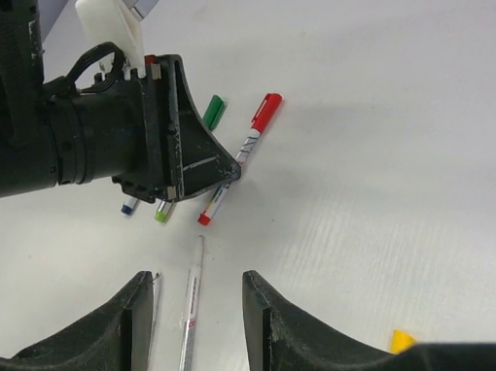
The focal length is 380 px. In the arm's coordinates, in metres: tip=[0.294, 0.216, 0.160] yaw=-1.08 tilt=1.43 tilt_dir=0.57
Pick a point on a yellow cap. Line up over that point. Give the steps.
Yellow cap: at (402, 340)
Going straight down, the gripper lands at: (306, 351)
Error right in the image ≈ 0.060 m
Error up in the image ≈ -0.003 m
Image right, in the arm's axes = (cos(yaw), sin(yaw)) = (cos(-1.08), sin(-1.08)) = (0.471, -0.882)
Image up, in the arm's axes = (-sin(yaw), cos(yaw)) = (0.882, 0.471)
Move = error right × image right + error up × image up = 0.060 × (0.471, -0.882) + (-0.003) × (0.882, 0.471) = (0.026, -0.054) m
Target = tip + move = (0.294, 0.216) + (0.026, -0.054) = (0.320, 0.162) m
Length of the move = √(0.026² + (-0.054)²) = 0.060 m
Lined up before the move (within 0.02 m)? 0.060 ≥ 0.02, so no
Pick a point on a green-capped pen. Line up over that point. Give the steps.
Green-capped pen: at (216, 107)
Going straight down, the gripper lands at: (306, 351)
Error right in the image ≈ -0.051 m
Error up in the image ≈ 0.247 m
Image right, in the arm's axes = (cos(yaw), sin(yaw)) = (cos(-1.08), sin(-1.08)) = (0.471, -0.882)
Image up, in the arm's axes = (-sin(yaw), cos(yaw)) = (0.882, 0.471)
Move = error right × image right + error up × image up = -0.051 × (0.471, -0.882) + 0.247 × (0.882, 0.471) = (0.194, 0.161) m
Target = tip + move = (0.294, 0.216) + (0.194, 0.161) = (0.488, 0.377) m
Length of the move = √(0.194² + 0.161²) = 0.252 m
Lined up before the move (within 0.02 m)? 0.252 ≥ 0.02, so no
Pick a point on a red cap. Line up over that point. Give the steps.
Red cap: at (272, 101)
Going straight down, the gripper lands at: (306, 351)
Error right in the image ≈ 0.006 m (measured parallel to the ground, though from here the point appears left of the landing spot)
Error up in the image ≈ 0.222 m
Image right, in the arm's axes = (cos(yaw), sin(yaw)) = (cos(-1.08), sin(-1.08)) = (0.471, -0.882)
Image up, in the arm's axes = (-sin(yaw), cos(yaw)) = (0.882, 0.471)
Move = error right × image right + error up × image up = 0.006 × (0.471, -0.882) + 0.222 × (0.882, 0.471) = (0.199, 0.099) m
Target = tip + move = (0.294, 0.216) + (0.199, 0.099) = (0.493, 0.315) m
Length of the move = √(0.199² + 0.099²) = 0.222 m
Lined up before the move (within 0.02 m)? 0.222 ≥ 0.02, so no
